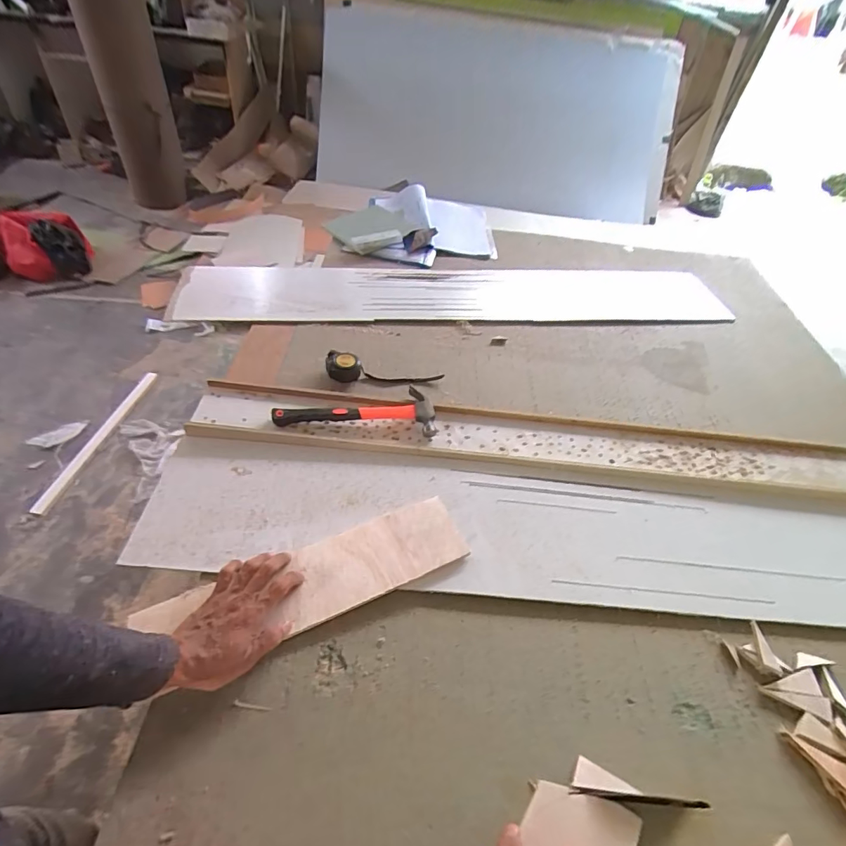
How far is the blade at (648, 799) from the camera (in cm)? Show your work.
Edges: (569, 792), (710, 807)
Actual size across the view: about 14.9 cm
Size in the image = sqrt((710 - 569)^2 + (807 - 792)^2) = 142 px
Focal length: about 470 px
Depth = focal length * actual size / size in the image = 470 * 14.9 / 142 = 49.3 cm
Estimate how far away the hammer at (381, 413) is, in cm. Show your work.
Edges: (271, 409), (434, 422)
Actual size across the view: about 28.0 cm
Size in the image = sqrt((434 - 271)^2 + (422 - 409)^2) = 164 px
Depth = focal length * actual size / size in the image = 470 * 28.0 / 164 = 80.2 cm
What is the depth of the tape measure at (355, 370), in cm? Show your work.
Edges: (324, 361), (444, 378)
Actual size across the view: about 22.6 cm
Size in the image = sqrt((444 - 324)^2 + (378 - 361)^2) = 121 px
Depth = focal length * actual size / size in the image = 470 * 22.6 / 121 = 87.8 cm
